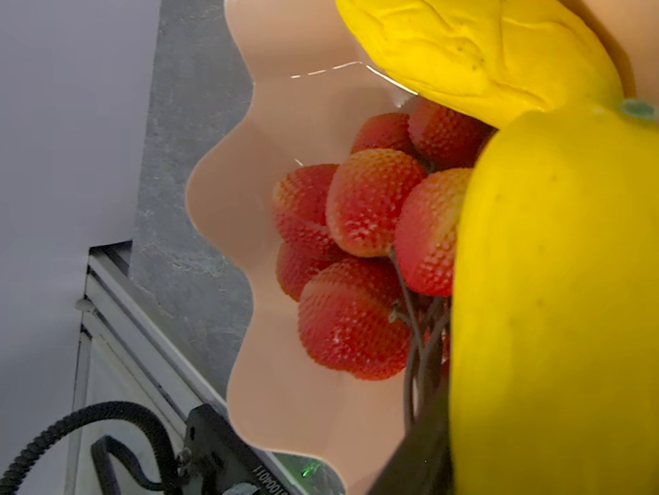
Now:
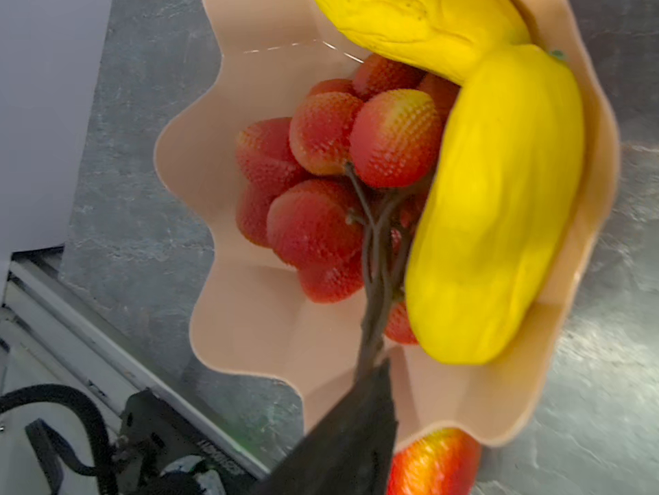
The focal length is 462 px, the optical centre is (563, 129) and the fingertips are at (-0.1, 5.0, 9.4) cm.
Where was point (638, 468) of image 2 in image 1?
out of view
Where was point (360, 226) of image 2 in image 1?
[406, 327]
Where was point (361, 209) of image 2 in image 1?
[406, 312]
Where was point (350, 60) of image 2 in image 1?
[404, 91]
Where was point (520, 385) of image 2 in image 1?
out of view
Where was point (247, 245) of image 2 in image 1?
[287, 300]
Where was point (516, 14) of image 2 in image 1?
[604, 55]
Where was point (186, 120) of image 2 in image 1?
[217, 159]
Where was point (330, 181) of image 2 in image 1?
[372, 267]
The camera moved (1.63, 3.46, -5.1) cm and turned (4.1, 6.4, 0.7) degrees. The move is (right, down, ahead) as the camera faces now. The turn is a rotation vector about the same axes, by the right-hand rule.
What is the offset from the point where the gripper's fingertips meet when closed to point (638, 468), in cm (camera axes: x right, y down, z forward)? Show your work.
Match in image 1: out of view, so can't triangulate
Estimated depth ≈ 21.6 cm
Right of the camera ≈ 3.5 cm
Down from the camera ≈ 14.9 cm
Offset = (right, down, depth) - fingertips = (3.5, 14.9, 21.6) - (-0.1, 5.0, 9.4) = (3.6, 9.9, 12.2) cm
Would the fingertips close on that exact spot? no
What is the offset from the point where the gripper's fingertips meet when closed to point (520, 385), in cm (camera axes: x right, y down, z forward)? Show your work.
Match in image 1: out of view, so can't triangulate
Estimated depth ≈ 17.0 cm
Right of the camera ≈ -1.6 cm
Down from the camera ≈ 8.8 cm
Offset = (right, down, depth) - fingertips = (-1.6, 8.8, 17.0) - (-0.1, 5.0, 9.4) = (-1.5, 3.8, 7.6) cm
Would the fingertips close on that exact spot? no
